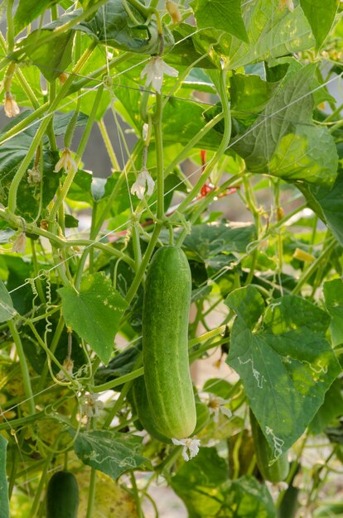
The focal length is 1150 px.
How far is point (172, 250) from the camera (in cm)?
109.9
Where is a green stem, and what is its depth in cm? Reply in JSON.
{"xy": [41, 132], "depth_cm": 108.4}
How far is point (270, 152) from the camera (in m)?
1.31
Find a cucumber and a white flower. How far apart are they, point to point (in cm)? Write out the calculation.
Cucumber: at (169, 343), depth ≈ 107.7 cm
White flower: at (157, 72), depth ≈ 102.8 cm
Difference in the image plane ≈ 24.8 cm
Depth difference = 107.7 − 102.8 = 4.9 cm
Distance = √(difference in the image plane² + depth difference²) = √(24.8² + 4.9²) = 25.3 cm
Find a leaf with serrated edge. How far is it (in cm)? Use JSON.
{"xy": [282, 362], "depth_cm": 121.7}
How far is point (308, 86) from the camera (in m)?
1.26
